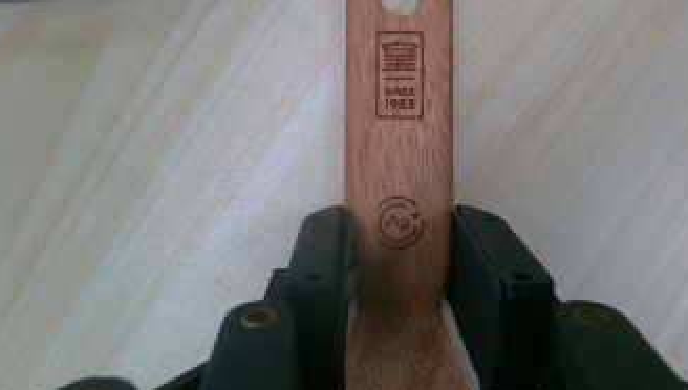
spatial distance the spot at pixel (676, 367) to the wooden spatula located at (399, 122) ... 10cm.
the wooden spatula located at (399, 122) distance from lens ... 9cm.
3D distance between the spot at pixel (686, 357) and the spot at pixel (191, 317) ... 13cm.
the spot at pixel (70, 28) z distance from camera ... 12cm.
